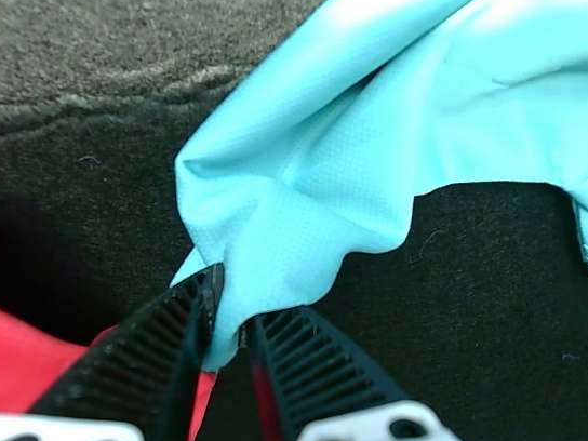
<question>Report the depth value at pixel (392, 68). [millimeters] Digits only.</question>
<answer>132</answer>
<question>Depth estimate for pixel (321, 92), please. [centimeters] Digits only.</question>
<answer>12.8</answer>
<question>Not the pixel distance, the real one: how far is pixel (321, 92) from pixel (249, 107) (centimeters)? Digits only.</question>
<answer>1.9</answer>
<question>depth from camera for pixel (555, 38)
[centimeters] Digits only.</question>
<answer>13.3</answer>
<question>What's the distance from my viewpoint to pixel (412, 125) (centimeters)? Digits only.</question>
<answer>13.5</answer>
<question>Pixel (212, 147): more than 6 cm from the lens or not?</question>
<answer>Yep</answer>
